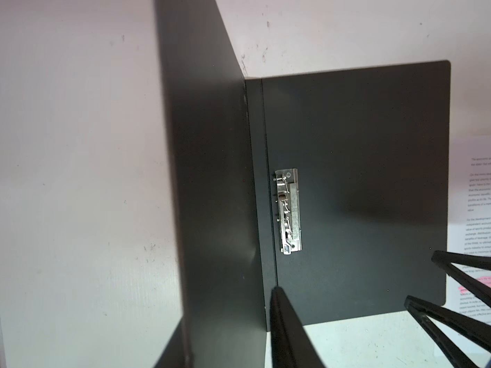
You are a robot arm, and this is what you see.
Find the depth of the metal clip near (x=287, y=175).
roughly 11.3 inches
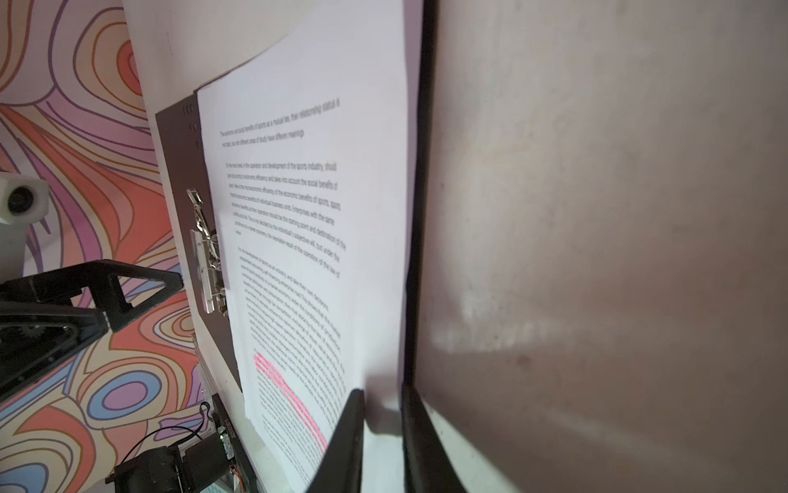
Find the depth of the metal spine clip.
roughly 9.1 inches
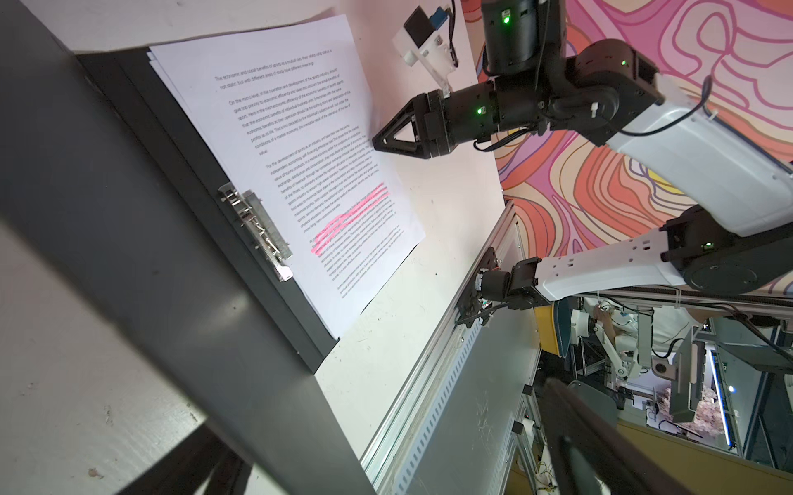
Find the depth of the metal spine clip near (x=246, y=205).
roughly 10.2 inches
